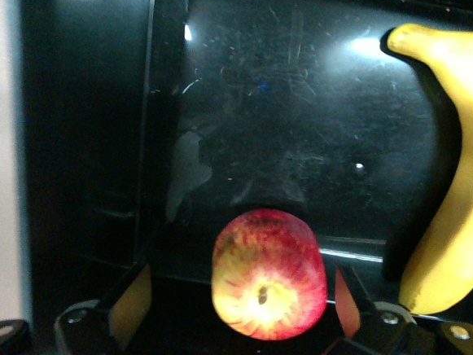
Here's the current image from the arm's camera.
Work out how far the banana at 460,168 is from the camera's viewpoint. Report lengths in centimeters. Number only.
20.0
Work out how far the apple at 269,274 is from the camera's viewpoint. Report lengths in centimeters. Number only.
16.8
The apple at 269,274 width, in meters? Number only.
0.063
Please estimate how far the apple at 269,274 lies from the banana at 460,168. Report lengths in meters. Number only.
0.139
